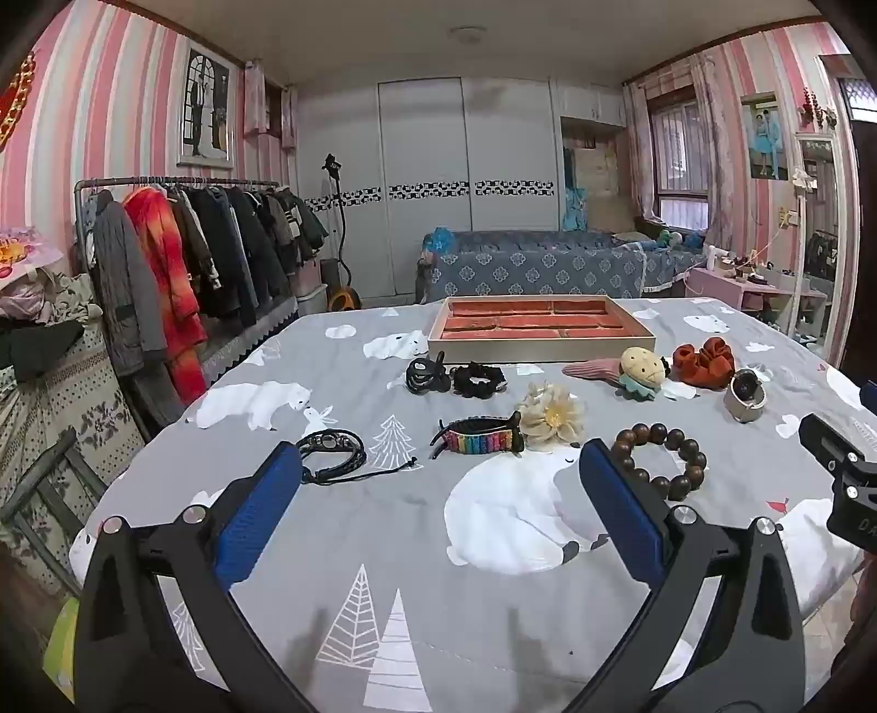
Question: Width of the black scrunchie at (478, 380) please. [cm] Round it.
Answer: 7 centimeters

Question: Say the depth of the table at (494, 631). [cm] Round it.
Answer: 14 centimeters

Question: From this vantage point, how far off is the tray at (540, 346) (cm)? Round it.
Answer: 45 centimeters

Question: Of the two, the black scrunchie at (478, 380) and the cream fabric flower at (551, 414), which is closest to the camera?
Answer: the cream fabric flower

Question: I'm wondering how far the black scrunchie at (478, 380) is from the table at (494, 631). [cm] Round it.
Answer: 31 centimeters

